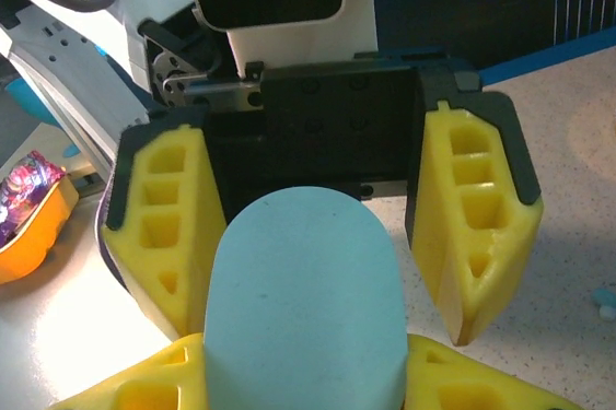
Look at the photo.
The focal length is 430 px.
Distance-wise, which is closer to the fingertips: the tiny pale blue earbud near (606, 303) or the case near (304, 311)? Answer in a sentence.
Considering the tiny pale blue earbud near (606, 303) and the case near (304, 311), the one nearest the gripper tips turns out to be the case.

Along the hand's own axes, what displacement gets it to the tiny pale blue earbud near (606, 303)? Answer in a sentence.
Using the gripper's own axes, the move from the fingertips to the tiny pale blue earbud near (606, 303) is 9.7 inches to the right, 6.1 inches down and 8.3 inches forward.

